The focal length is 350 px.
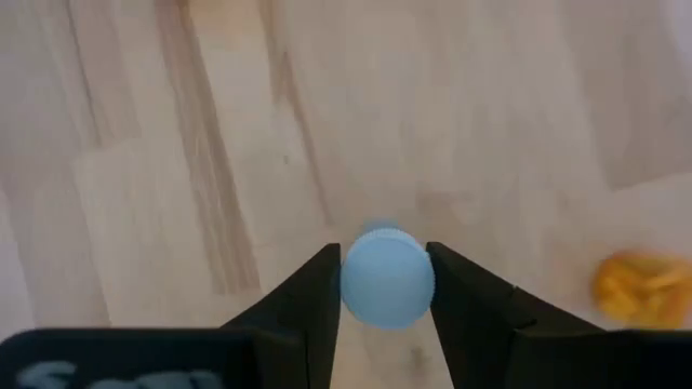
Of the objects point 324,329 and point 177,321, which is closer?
point 324,329

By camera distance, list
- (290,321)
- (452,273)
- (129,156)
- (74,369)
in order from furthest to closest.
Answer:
(129,156) > (452,273) > (290,321) > (74,369)

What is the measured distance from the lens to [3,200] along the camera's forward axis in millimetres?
208

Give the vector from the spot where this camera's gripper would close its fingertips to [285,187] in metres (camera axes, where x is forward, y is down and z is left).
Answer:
(0.081, -0.023, 0.044)

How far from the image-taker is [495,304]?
0.216 feet

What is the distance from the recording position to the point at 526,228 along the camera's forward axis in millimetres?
177

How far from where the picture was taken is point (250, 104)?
0.192 metres

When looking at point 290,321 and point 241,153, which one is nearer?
point 290,321

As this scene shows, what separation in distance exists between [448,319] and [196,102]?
0.176m

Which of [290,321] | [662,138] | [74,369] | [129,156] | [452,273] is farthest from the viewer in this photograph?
[129,156]

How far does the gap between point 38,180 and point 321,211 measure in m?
0.171

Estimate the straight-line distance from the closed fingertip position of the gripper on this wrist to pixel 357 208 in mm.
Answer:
78

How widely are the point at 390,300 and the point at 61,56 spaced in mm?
239

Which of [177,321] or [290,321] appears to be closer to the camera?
[290,321]

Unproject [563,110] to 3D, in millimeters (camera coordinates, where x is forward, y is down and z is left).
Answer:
(175, -43, -110)

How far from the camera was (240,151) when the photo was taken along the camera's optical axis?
193 millimetres

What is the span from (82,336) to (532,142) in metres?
0.191

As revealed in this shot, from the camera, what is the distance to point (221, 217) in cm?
19.4

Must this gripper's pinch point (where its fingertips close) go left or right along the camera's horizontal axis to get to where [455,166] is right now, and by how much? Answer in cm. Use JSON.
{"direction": "right", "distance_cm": 4.6}

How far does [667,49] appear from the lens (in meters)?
0.170

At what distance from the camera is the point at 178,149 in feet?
0.645

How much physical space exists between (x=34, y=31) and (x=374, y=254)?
251 millimetres

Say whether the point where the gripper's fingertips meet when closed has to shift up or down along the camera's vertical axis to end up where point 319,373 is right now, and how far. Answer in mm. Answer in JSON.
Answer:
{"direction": "down", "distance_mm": 18}

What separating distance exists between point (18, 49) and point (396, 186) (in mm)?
238

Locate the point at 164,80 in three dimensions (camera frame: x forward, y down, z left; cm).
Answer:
(19.8, -6.6, 10.4)

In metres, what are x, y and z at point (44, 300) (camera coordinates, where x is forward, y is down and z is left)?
(0.205, 0.062, 0.179)

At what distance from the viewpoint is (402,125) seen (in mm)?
184
